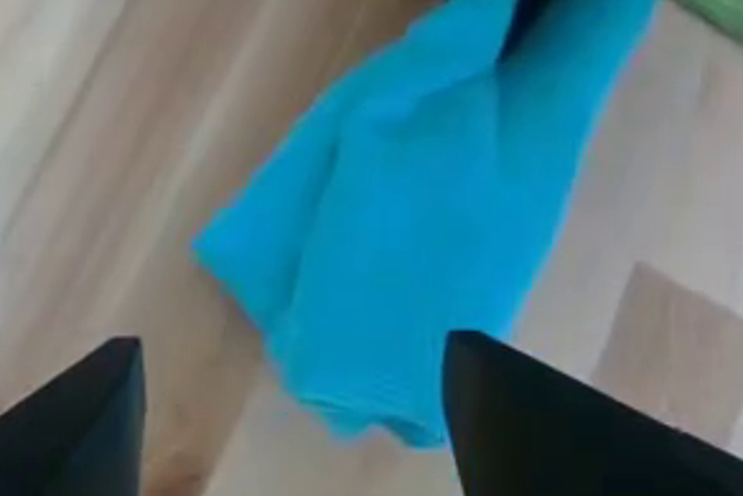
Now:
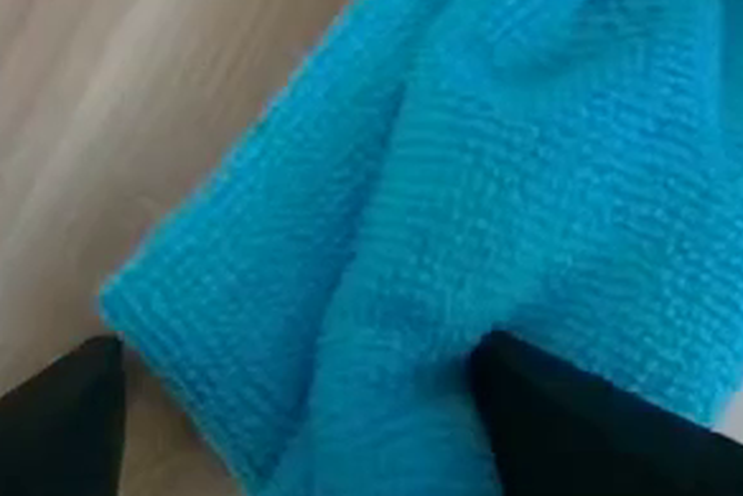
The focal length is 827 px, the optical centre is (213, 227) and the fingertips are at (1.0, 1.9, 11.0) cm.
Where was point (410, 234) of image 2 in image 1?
[341, 212]
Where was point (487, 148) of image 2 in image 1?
[378, 172]
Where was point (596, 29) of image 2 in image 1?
[431, 113]
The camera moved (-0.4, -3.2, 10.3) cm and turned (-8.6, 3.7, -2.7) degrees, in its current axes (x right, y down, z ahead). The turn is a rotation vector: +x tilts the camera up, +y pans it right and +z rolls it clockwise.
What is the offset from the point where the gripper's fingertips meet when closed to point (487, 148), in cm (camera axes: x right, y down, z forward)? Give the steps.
Same point in image 1: (378, 172)
Lens distortion: small
Corrected for the turn = (378, 172) rotated by (8.6, -3.7, 2.7) degrees = (331, 53)
Parallax in x = 331 - 487 = -156 px
Pixels from centre = 331 - 213 = 118 px
Depth = (focal length × move right - pixels from centre × move ahead) / parallax = (827 × (-0.4) - 118 × 10.3) / (-156) = (-330.8 - 1215.4) / (-156) = -1546.2 / (-156) = 9.9 cm
Right of the camera = (x - centre x) × depth / focal length = (487 - 213) × 9.9 / 827 = 3.3 cm
Down from the camera = (y - centre y) × depth / focal length = (148 - 227) × 9.9 / 827 = -0.9 cm
Offset = (right, down, depth) - fingertips = (3.3, -0.9, 9.9) - (1.0, 1.9, 11.0) = (2.3, -2.8, -1.1) cm
Between the fingers? no
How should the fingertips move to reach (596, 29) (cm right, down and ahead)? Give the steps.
Same point in image 1: (431, 113)
Lens distortion: small
Corrected for the turn = (431, 113) rotated by (8.6, -3.7, 2.7) degrees = (389, -5)
Parallax in x = 389 - 596 = -207 px
Pixels from centre = 389 - 213 = 176 px
Depth = (focal length × move right - pixels from centre × move ahead) / parallax = (827 × (-0.4) - 176 × 10.3) / (-207) = (-330.8 - 1812.8) / (-207) = -2143.6 / (-207) = 10.4 cm
Right of the camera = (x - centre x) × depth / focal length = (596 - 213) × 10.4 / 827 = 4.8 cm
Down from the camera = (y - centre y) × depth / focal length = (29 - 227) × 10.4 / 827 = -2.5 cm
Offset = (right, down, depth) - fingertips = (4.8, -2.5, 10.4) - (1.0, 1.9, 11.0) = (3.8, -4.4, -0.6) cm
Between the fingers? no
